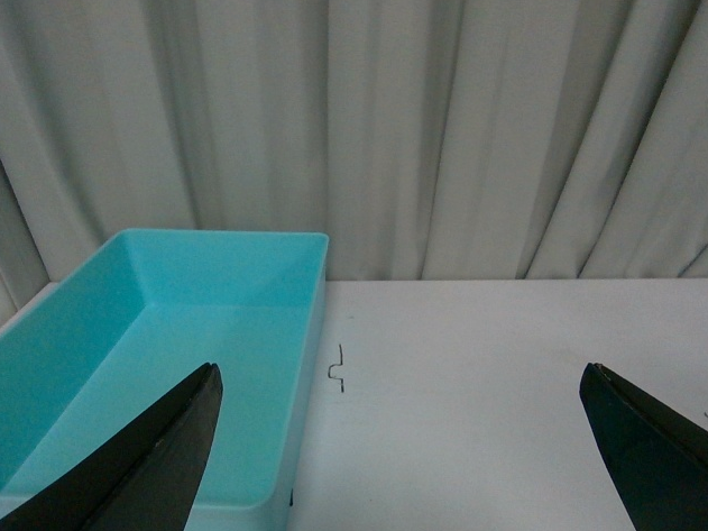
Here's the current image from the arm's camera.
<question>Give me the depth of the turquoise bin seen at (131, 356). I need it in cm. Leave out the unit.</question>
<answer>47.7</answer>
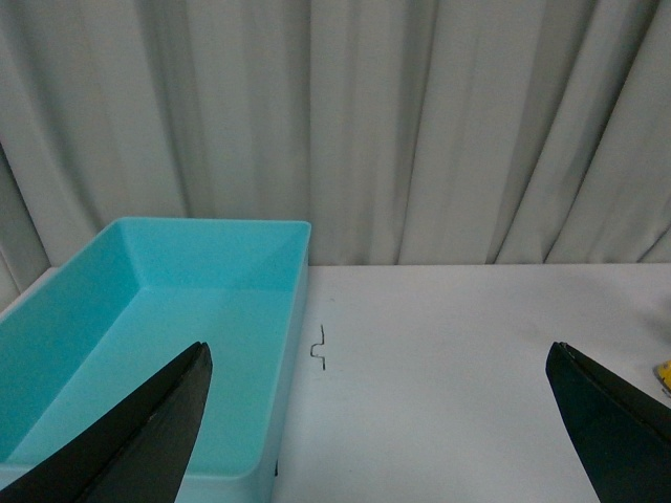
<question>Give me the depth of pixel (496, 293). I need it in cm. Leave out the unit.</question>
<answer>57.0</answer>
